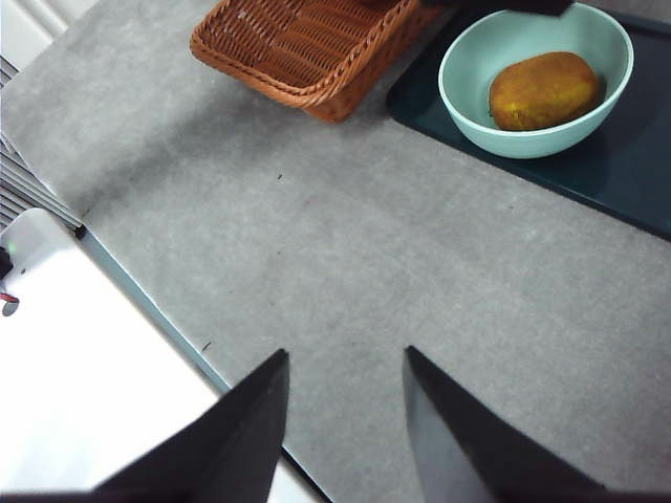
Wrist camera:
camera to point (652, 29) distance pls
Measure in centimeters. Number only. 36.2
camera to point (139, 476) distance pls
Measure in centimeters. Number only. 7.0
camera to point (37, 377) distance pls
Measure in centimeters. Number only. 40.2
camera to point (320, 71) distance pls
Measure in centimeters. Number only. 45.1
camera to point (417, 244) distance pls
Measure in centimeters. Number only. 34.6
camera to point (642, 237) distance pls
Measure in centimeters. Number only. 30.0
